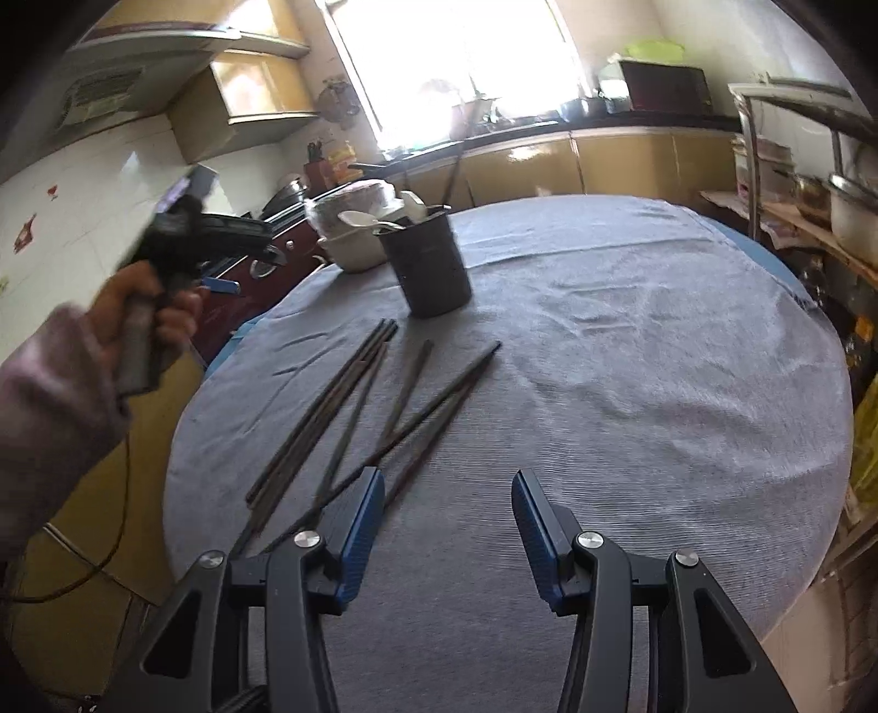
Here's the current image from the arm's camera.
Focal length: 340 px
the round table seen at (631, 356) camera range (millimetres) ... 215
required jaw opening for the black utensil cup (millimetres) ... 69
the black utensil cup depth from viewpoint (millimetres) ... 314
